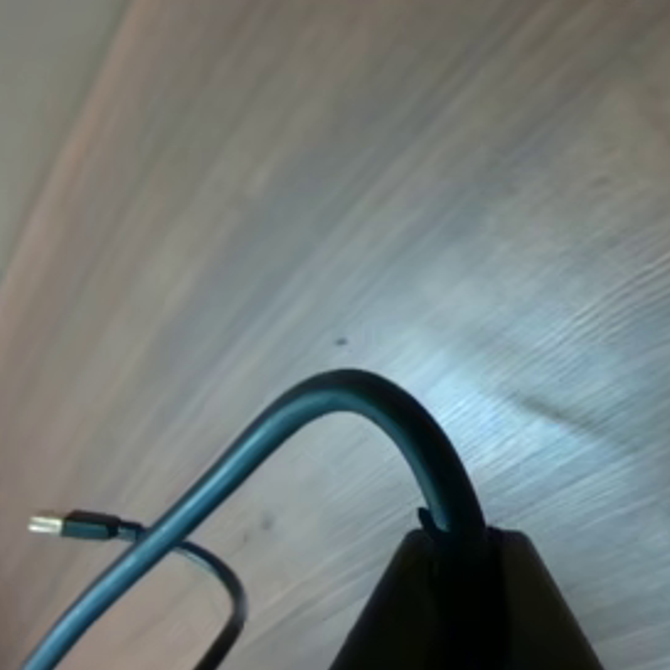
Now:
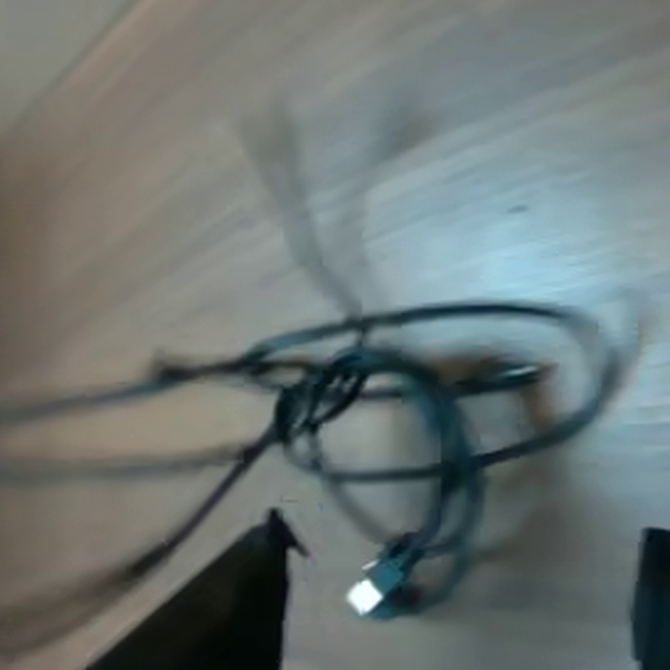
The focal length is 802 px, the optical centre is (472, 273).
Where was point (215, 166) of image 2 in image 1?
[102, 411]
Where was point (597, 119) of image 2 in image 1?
[367, 246]
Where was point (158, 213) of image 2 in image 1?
[71, 474]
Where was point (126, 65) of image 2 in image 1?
[1, 354]
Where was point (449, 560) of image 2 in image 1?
hidden
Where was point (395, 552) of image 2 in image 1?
out of view
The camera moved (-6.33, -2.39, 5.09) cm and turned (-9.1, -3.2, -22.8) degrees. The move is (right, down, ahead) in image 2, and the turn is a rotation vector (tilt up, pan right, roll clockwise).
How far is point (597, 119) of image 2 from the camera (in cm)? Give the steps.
Match in image 1: (367, 246)
Lens distortion: small
With the camera's turn undone = (367, 246) rotated by (9.1, 3.2, 22.8) degrees = (454, 90)
Disparity in x = 454 - 597 = -143 px
Pixels from centre = 454 - 472 = -18 px
Depth = (focal length * move right - pixels from centre * move ahead) / disparity = (802 * (-6.33) - (-18) * 5.09) / (-143) = (-5076.66 - (-91.62)) / (-143) = -4985.04 / (-143) = 34.9 cm
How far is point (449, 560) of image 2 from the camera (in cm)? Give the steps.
Match in image 1: hidden, so can't triangulate
Depth by eye: about 39.4 cm
